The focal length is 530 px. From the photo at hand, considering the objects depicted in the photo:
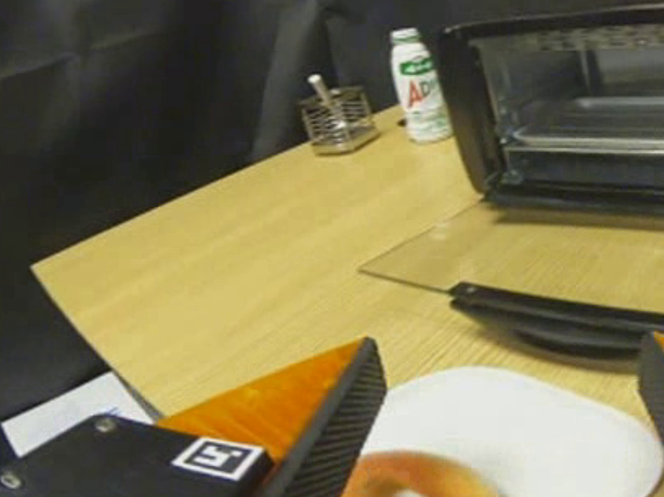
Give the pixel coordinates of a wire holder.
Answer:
(338, 118)

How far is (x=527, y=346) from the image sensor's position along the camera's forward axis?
0.278 metres

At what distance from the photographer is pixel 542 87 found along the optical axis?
1.429 ft

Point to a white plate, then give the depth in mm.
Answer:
[563,468], 199 mm

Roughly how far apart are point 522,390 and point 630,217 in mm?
204

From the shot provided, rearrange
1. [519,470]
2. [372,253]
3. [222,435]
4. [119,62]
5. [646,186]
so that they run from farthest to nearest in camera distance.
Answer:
[119,62]
[372,253]
[646,186]
[519,470]
[222,435]

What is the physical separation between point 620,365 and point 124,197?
3.534ft

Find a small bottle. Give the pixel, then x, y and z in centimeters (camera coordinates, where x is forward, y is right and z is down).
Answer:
(420,85), at (70.5, 11.9, -26.4)

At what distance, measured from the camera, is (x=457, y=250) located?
41.6 cm

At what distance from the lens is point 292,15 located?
1203 millimetres

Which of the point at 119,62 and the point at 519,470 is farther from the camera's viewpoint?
the point at 119,62

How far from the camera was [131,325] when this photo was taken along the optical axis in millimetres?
468

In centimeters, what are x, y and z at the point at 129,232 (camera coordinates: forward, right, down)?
(72.8, -30.0, -1.2)

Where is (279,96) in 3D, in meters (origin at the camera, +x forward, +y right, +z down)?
(1.253, -0.143, -0.415)

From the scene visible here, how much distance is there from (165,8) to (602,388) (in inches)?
44.90

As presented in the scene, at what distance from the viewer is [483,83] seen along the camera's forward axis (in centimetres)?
38.8

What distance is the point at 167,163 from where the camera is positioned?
115.5 cm

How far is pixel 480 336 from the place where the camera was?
1.031ft

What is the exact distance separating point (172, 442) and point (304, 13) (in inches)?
51.68

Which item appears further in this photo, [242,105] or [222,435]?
[242,105]
